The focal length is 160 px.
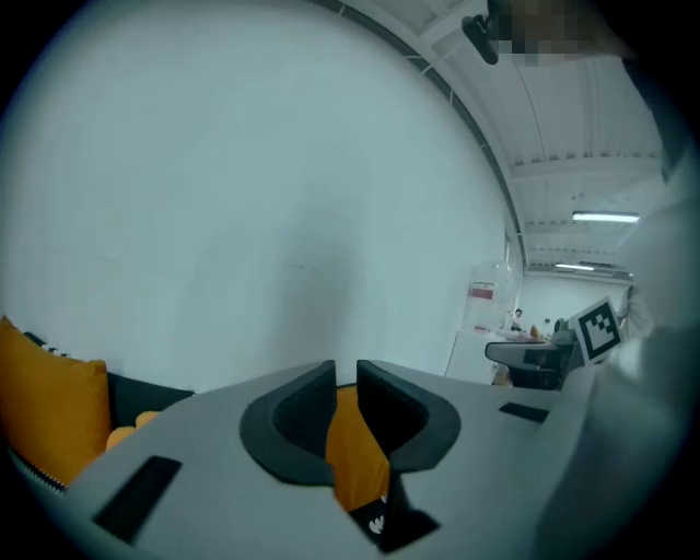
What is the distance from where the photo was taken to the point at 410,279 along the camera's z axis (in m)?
0.641

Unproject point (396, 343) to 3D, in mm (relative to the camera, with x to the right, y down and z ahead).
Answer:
(204, 257, 630)

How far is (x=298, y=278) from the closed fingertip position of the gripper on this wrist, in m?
0.334

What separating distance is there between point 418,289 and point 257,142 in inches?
29.65

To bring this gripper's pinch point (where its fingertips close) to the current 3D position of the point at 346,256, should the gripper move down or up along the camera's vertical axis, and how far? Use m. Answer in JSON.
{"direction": "up", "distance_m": 0.125}

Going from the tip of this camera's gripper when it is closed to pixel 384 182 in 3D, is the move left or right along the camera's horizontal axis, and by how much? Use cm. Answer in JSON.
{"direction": "right", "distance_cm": 13.0}

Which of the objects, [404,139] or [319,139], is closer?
[319,139]

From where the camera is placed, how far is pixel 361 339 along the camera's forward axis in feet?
1.747

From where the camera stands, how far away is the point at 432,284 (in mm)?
730

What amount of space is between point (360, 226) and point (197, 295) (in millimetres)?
469

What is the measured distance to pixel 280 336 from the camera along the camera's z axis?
396mm

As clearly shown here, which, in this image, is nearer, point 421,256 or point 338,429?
point 338,429

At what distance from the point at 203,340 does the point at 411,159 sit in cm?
96.8

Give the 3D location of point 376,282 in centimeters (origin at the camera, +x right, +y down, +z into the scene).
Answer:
(10.3, 0.7, 54.8)

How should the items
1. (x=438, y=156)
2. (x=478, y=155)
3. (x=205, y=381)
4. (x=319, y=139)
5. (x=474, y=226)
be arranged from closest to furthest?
(x=205, y=381), (x=319, y=139), (x=438, y=156), (x=474, y=226), (x=478, y=155)

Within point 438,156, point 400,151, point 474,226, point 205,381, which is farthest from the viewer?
point 474,226

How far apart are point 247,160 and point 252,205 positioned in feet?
0.397

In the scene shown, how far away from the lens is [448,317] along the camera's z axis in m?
0.858

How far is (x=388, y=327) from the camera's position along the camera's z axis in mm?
597

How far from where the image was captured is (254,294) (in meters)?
0.358

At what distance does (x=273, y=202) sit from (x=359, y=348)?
502 mm

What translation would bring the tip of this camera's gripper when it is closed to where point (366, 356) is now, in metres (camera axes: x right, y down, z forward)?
(0.066, 0.214, 0.442)

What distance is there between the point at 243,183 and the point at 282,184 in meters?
0.096

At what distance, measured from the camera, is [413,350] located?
2.301 feet

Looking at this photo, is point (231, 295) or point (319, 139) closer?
point (231, 295)

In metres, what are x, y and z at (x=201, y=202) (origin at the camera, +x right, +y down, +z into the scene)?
(-0.321, -0.174, 0.278)

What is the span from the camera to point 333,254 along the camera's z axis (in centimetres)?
45.7
